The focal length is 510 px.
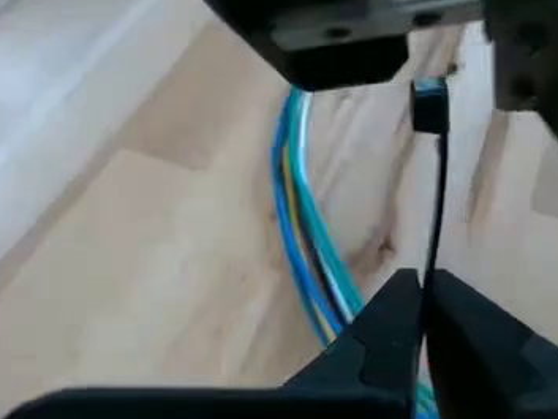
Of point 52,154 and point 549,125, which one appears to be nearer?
point 549,125

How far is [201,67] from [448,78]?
123 mm

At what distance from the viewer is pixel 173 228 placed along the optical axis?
21.4cm

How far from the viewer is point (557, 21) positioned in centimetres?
7.8

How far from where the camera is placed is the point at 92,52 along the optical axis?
282 mm

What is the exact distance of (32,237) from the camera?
222 millimetres

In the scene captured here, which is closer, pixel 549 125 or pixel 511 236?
pixel 549 125

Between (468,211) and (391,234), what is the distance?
0.033 meters

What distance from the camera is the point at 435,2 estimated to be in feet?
0.329

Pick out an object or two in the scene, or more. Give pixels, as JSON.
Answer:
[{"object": "ziptie", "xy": [440, 188]}]

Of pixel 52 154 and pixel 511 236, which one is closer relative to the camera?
pixel 511 236

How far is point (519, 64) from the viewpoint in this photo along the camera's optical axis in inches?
3.84

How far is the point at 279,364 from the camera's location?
0.176 m

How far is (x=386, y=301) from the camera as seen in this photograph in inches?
3.37

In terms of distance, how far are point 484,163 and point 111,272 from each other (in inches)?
6.15

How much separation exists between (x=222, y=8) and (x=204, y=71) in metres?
0.164

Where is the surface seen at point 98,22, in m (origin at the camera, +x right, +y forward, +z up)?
(-0.095, 0.296, 0.101)

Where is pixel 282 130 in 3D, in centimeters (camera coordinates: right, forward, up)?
(0.2, 23.3, 3.6)
